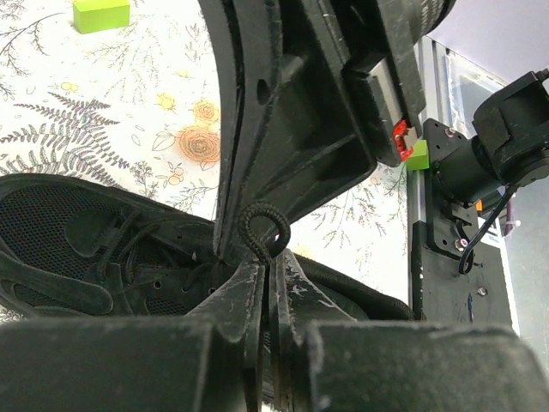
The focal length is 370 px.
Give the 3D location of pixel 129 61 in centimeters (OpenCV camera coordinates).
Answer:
(-14.1, -14.1, 36.0)

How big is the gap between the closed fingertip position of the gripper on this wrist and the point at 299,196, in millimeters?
33

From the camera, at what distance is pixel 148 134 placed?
0.331 metres

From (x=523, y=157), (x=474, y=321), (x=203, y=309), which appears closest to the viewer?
(x=203, y=309)

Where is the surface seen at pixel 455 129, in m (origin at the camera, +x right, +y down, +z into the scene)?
(0.260, -0.110, 0.526)

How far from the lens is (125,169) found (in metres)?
0.307

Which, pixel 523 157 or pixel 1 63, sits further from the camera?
pixel 523 157

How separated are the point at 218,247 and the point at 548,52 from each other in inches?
28.66

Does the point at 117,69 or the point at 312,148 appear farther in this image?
the point at 117,69

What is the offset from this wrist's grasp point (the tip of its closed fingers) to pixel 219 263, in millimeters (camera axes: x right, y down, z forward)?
(-29, 10, 47)

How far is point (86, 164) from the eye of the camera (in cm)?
29.6

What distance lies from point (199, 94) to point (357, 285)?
25.2 cm

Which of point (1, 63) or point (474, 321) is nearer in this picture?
point (1, 63)

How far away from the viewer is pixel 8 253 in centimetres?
19.4

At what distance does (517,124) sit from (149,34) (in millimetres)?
374

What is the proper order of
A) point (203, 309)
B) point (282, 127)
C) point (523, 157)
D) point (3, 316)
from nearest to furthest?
point (203, 309) → point (282, 127) → point (3, 316) → point (523, 157)

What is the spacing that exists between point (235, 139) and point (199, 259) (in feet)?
0.272

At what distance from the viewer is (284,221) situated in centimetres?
15.0

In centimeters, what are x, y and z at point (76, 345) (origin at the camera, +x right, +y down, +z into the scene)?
(-1.7, 1.2, 3.2)

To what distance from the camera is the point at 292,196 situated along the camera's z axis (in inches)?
6.50

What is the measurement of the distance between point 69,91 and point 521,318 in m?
0.511

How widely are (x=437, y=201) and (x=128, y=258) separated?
350mm

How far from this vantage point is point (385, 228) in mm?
388

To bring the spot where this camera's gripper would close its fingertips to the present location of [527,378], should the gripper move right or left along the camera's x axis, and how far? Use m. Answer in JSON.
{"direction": "right", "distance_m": 0.022}

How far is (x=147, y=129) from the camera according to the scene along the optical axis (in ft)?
1.092

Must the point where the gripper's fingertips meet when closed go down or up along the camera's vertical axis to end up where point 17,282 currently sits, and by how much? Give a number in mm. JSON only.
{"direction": "down", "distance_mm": 21}

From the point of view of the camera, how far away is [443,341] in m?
0.032
